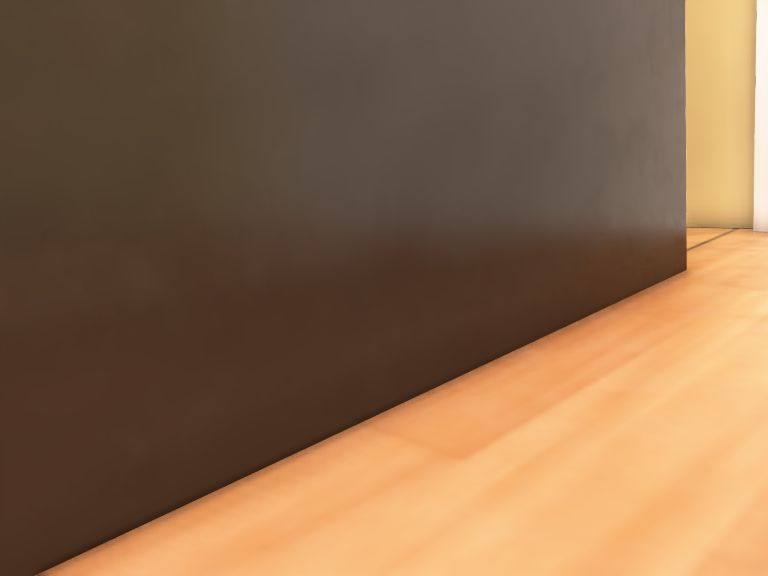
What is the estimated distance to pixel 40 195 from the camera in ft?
1.010

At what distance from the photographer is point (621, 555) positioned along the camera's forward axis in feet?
0.959

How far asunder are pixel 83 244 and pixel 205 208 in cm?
6.7

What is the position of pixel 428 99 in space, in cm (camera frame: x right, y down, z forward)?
(3.1, -13.2, 47.3)

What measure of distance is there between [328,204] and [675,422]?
0.251 metres

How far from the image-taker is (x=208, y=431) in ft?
1.239

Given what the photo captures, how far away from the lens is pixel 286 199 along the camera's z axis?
39.9 centimetres

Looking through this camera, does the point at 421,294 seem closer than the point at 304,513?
No

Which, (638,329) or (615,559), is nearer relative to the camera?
(615,559)

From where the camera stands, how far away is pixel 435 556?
12.01 inches

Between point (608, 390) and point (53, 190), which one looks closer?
point (53, 190)

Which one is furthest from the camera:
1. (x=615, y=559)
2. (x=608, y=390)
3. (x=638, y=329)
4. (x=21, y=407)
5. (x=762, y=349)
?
(x=638, y=329)

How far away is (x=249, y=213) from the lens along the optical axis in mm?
383

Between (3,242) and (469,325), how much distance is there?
0.330 metres

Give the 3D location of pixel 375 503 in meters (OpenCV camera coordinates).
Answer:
(-0.004, 0.113, 0.355)

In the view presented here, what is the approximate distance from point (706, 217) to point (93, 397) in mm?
973

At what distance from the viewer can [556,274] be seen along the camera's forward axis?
602mm

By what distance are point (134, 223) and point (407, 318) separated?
20.6 cm

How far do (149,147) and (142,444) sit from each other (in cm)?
15.3

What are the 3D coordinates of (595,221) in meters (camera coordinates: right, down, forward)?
(0.201, -0.063, 0.640)

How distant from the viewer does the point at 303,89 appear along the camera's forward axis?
0.400 m

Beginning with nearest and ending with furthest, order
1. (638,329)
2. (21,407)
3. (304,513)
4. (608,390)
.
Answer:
(21,407) < (304,513) < (608,390) < (638,329)

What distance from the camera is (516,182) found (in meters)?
0.550
